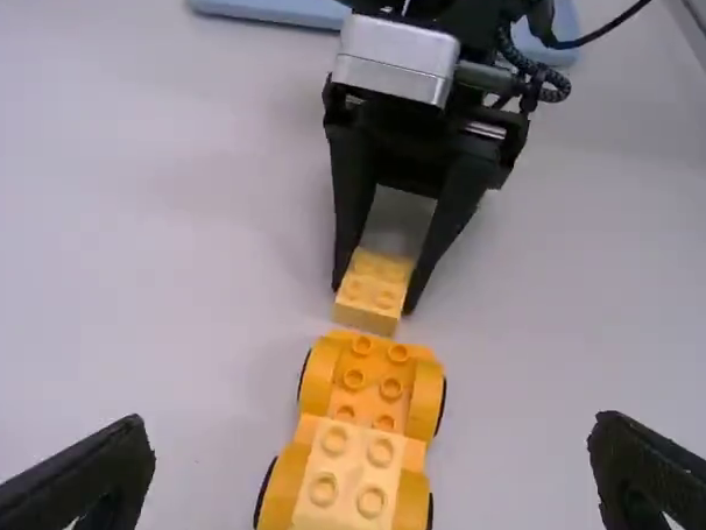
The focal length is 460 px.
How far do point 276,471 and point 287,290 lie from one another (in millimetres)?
104

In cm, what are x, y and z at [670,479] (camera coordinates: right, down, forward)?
(4.9, 3.3, 6.8)

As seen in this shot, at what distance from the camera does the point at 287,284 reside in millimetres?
245

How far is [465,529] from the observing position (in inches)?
6.87

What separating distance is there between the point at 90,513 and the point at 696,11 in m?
0.64

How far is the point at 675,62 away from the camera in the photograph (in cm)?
43.4

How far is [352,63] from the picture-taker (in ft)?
0.55

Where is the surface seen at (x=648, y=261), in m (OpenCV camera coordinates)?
(0.180, -0.002, 0.268)

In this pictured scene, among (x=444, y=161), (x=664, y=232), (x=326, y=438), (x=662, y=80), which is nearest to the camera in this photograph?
(x=326, y=438)

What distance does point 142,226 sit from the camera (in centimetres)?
26.6

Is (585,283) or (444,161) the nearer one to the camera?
(444,161)

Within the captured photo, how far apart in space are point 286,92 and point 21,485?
0.34 m

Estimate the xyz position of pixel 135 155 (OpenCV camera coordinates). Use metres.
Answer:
(-0.143, -0.072, 0.305)

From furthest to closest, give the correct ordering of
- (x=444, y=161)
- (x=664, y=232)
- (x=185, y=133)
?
(x=185, y=133), (x=664, y=232), (x=444, y=161)

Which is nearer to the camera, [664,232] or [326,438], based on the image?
[326,438]

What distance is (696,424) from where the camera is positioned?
0.21m

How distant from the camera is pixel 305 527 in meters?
0.14

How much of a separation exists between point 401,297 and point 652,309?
0.481 ft

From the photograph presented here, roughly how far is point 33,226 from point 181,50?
0.688 ft

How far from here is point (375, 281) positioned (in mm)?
228

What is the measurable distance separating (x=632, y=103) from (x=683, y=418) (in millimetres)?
288

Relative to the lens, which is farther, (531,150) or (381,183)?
(531,150)

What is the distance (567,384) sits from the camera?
0.21 m
